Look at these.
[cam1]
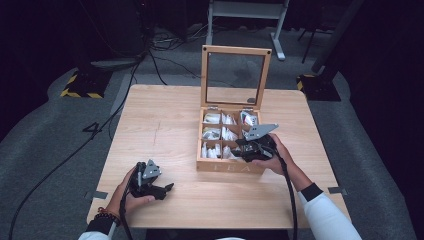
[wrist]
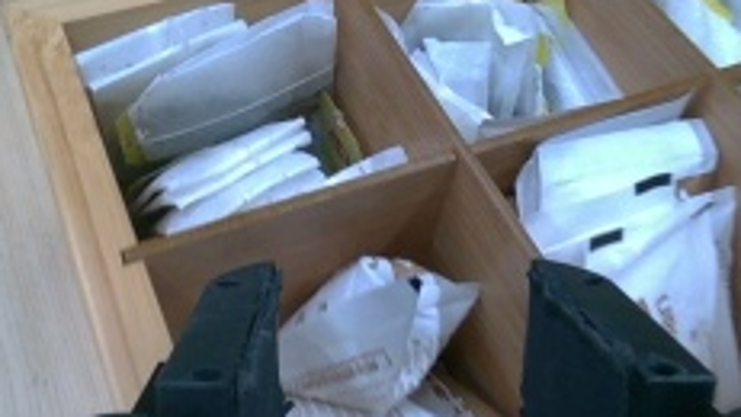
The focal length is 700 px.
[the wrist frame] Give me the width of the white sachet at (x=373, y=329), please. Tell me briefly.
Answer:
For the white sachet at (x=373, y=329), the width is 0.029 meters.
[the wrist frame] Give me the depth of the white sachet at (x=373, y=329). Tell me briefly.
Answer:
The range from the camera to the white sachet at (x=373, y=329) is 0.138 meters.
